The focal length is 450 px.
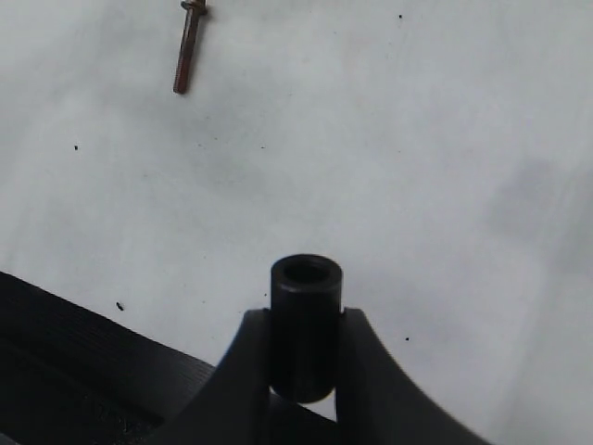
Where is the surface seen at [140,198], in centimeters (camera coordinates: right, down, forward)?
(-12.8, -0.3, 36.1)

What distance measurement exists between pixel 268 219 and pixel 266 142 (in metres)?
0.057

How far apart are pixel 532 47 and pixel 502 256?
0.134 meters

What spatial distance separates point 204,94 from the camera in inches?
13.91

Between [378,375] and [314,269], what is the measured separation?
3.4 cm

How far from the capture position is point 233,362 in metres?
0.089

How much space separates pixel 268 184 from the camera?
33.3 centimetres

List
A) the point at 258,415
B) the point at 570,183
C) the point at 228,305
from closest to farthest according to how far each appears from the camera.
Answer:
the point at 258,415, the point at 570,183, the point at 228,305

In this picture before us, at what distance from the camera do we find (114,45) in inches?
14.96

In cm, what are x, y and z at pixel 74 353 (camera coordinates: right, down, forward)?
(-18.0, 11.9, 36.3)

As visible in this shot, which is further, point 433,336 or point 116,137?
point 116,137

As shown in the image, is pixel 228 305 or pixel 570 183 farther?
pixel 228 305

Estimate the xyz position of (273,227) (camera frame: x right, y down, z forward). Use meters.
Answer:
(-0.021, 0.018, 0.328)

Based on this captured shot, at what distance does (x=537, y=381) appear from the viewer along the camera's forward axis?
27.5 centimetres

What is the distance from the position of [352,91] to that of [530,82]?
11.3 centimetres

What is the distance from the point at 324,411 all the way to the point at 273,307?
0.225 metres

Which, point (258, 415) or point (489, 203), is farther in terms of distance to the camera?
point (489, 203)

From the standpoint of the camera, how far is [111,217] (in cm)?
36.7

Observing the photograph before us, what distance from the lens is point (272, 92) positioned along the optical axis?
1.108 ft

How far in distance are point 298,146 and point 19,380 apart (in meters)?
0.297

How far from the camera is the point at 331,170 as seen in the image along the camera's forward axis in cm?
32.1

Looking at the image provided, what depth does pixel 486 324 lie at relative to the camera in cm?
28.5

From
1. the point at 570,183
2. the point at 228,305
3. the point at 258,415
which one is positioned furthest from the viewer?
the point at 228,305
